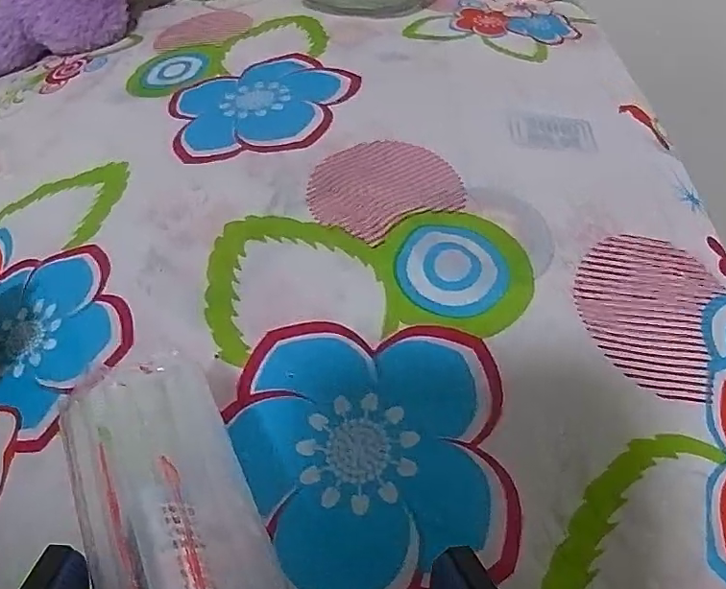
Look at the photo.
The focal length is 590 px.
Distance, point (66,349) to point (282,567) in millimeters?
97 mm.

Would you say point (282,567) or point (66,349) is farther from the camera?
Point (66,349).

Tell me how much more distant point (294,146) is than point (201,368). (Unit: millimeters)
76 mm.

